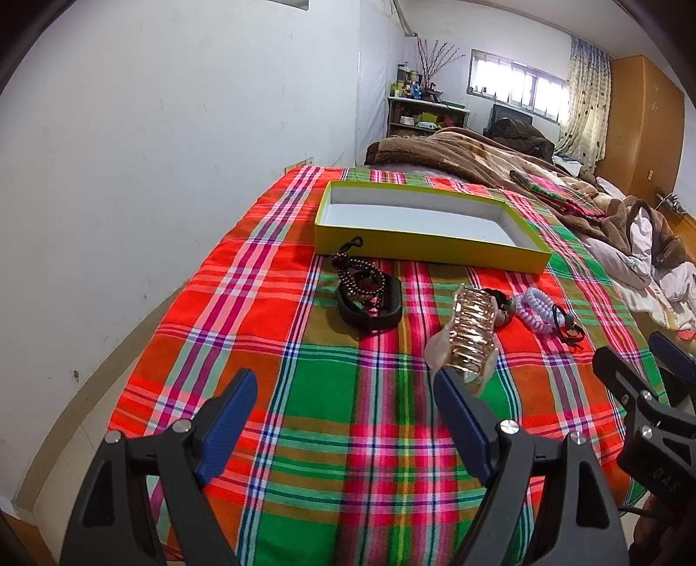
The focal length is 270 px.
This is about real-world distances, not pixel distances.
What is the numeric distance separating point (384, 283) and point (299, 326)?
7.7cm

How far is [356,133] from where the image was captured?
161.5cm

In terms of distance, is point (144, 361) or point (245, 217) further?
point (245, 217)

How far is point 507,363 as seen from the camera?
6.98 inches

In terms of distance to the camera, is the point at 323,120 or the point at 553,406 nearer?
the point at 553,406

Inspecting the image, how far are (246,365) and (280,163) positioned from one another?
3.840ft

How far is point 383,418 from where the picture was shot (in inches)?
5.96

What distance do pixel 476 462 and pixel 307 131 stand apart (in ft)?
4.763

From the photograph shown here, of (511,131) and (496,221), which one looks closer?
(496,221)

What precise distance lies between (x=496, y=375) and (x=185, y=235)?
955mm

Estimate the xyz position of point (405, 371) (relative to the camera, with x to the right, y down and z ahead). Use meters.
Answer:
(0.042, 0.049, 0.178)

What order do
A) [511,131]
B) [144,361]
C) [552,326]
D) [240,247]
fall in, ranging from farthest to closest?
[511,131], [240,247], [552,326], [144,361]

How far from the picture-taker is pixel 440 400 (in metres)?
0.100

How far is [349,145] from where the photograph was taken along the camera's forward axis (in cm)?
160.5

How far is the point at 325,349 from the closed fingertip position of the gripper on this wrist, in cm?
6.0

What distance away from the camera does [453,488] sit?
0.115 meters

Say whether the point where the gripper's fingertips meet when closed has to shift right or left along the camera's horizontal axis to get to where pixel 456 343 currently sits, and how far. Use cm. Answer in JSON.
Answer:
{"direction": "right", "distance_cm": 6.5}

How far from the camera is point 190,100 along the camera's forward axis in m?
0.559

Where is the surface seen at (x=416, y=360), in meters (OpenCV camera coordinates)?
(0.053, 0.044, 0.185)

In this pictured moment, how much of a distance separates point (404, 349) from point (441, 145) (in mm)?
748

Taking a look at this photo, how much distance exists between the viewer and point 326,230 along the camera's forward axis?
24.8 centimetres

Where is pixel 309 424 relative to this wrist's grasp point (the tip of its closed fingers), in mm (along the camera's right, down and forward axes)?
(-21, 40, 17)

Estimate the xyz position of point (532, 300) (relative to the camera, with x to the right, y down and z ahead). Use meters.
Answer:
(0.178, 0.001, 0.208)

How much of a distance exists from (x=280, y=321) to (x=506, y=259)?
244mm

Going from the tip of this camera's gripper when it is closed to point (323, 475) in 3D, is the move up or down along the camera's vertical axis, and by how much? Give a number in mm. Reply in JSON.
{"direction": "down", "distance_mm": 62}

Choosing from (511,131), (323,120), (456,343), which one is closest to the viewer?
(456,343)

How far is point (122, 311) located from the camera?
633mm
